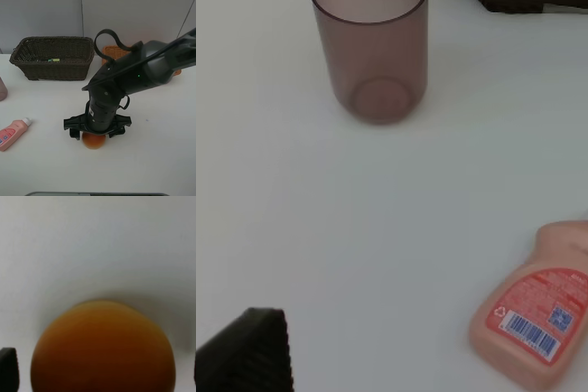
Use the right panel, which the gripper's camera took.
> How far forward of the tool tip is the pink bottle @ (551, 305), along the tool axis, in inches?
Around 7.9 inches to go.
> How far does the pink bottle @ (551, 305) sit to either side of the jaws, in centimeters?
Estimate: 3.9 centimeters to the right.
